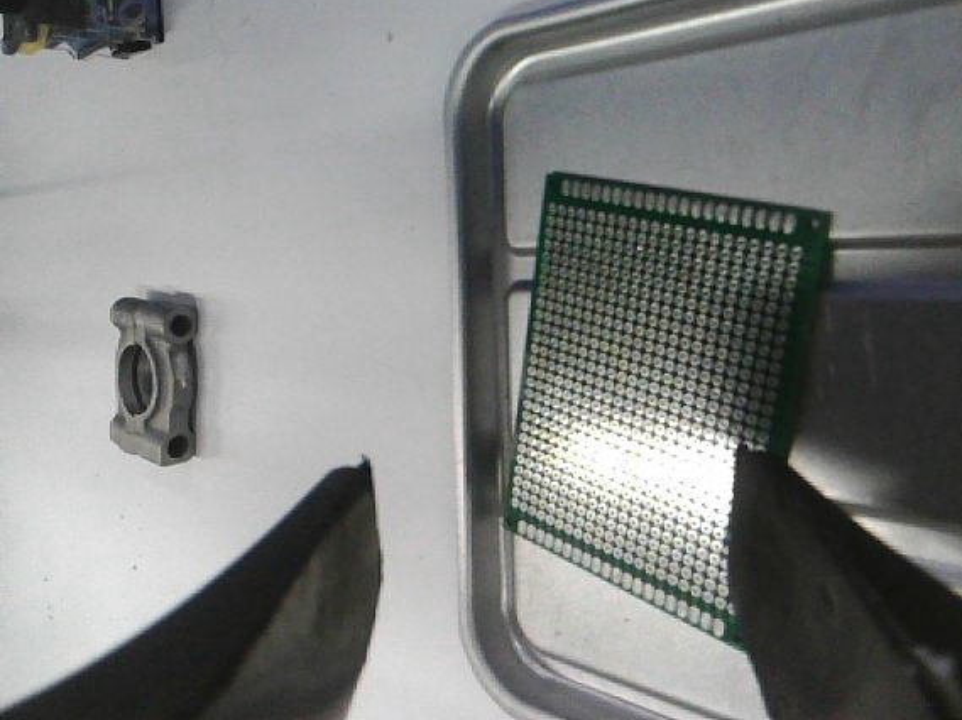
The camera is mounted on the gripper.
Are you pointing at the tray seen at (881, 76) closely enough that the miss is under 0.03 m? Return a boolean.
false
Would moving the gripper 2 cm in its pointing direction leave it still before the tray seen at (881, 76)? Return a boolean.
true
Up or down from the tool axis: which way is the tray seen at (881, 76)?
up
